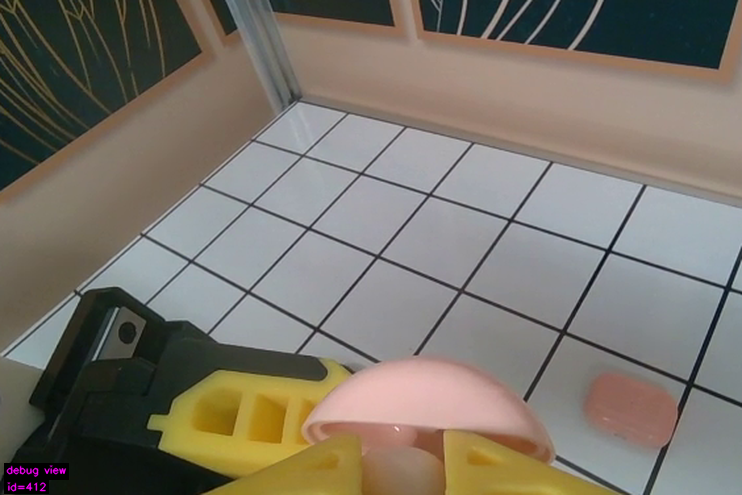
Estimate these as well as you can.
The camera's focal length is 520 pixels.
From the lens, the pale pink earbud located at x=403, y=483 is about 3.4 inches away.
